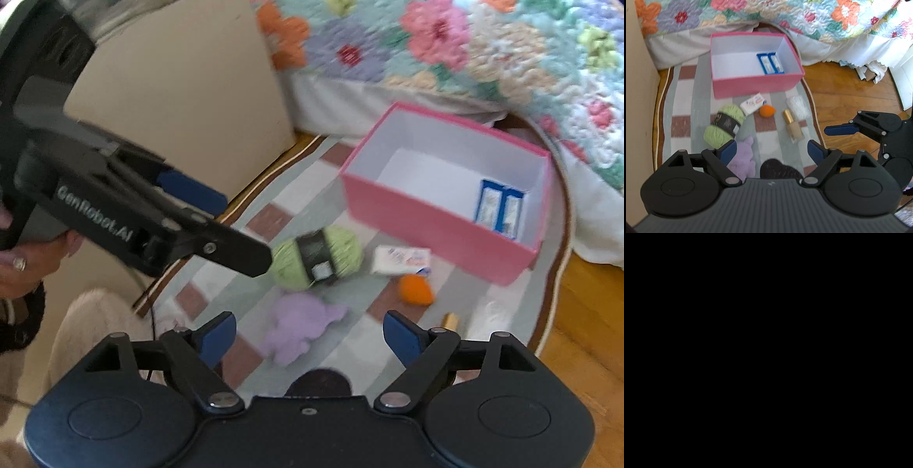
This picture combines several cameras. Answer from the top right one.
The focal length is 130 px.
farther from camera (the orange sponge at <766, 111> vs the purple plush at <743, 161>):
The orange sponge.
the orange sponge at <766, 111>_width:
0.046 meters.
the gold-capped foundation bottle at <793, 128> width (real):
0.040 meters.
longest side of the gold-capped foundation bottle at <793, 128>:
0.105 meters.
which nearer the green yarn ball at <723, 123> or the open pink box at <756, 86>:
The green yarn ball.
